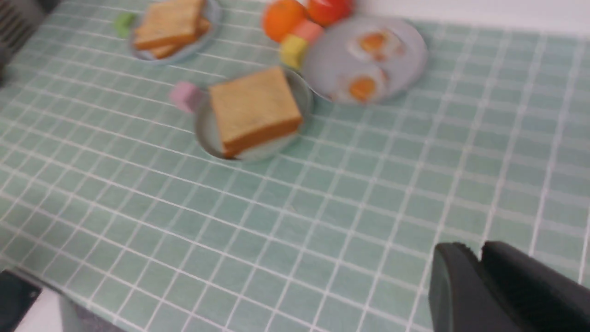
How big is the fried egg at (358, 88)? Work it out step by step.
Physical size ≈ 8.5 cm
Endpoints: (333, 96), (388, 80)
Size in pixels = √((388 - 333)² + (96 - 80)²) = 57 px
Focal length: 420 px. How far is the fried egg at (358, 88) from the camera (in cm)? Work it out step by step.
Distance from the camera = focal length · physical size / size in pixels = 420 · 8.5 / 57 = 62.6 cm
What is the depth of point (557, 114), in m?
0.536
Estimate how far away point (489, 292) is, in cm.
9.2
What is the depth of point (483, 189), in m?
0.506
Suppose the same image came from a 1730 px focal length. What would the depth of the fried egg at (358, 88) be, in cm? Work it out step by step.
Distance from the camera = focal length · physical size / size in pixels = 1730 · 8.5 / 57 = 258.0 cm
